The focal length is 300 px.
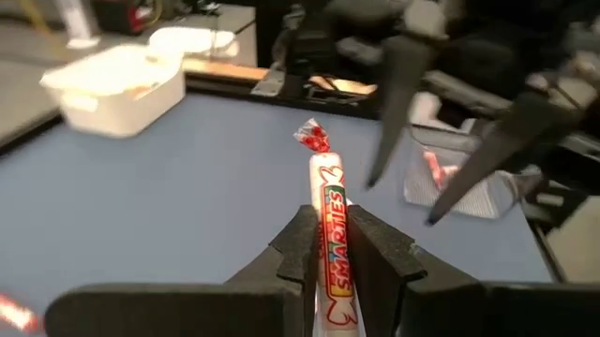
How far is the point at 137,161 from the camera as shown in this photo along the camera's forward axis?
17.42 inches

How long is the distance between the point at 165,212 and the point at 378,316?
349 mm

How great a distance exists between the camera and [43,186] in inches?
15.35

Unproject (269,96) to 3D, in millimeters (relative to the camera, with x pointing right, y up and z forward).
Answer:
(-64, 146, 593)

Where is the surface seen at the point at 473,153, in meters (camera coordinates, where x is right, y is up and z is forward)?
(0.085, 0.009, 0.150)

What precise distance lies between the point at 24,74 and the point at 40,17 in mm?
1835

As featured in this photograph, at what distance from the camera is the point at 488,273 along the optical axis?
1.065 feet

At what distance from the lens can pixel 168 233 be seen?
1.125ft

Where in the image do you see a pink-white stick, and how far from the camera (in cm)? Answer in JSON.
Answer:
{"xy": [330, 238], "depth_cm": 9.6}

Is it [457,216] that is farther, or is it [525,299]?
[457,216]

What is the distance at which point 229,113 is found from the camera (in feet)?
1.861

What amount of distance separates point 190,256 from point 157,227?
0.200 feet

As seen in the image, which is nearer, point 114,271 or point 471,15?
point 471,15

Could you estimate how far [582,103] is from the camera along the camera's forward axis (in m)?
0.148

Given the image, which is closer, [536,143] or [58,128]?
[536,143]

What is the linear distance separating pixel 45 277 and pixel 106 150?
0.721 feet

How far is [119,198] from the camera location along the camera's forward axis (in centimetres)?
38.1

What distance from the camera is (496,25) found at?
0.160 meters
